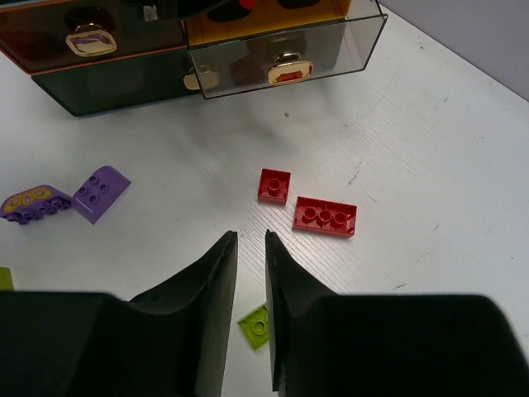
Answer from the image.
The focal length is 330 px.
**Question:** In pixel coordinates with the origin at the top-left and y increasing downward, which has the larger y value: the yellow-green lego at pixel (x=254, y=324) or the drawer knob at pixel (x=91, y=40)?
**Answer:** the yellow-green lego

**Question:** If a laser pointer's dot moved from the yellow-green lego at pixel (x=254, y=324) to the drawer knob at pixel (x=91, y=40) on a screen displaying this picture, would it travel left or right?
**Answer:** left

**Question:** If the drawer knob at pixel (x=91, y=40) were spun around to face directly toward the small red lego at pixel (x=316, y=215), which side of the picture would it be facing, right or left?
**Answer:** right

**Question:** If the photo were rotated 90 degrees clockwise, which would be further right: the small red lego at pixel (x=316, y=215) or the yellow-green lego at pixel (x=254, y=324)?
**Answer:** the small red lego

